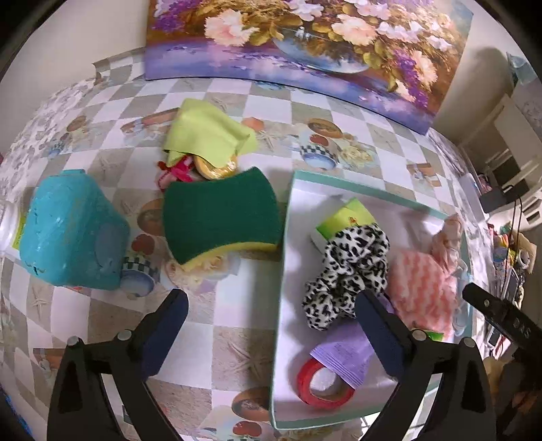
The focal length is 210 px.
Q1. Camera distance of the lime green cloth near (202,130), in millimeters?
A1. The camera is 183 mm from the lime green cloth near (202,130).

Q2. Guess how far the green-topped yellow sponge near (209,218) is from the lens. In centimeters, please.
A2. The camera is 16.5 cm from the green-topped yellow sponge near (209,218).

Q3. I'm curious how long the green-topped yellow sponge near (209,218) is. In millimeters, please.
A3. I'd say 97 mm.

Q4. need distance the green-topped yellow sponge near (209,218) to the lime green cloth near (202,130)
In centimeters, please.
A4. Roughly 9.4 cm.

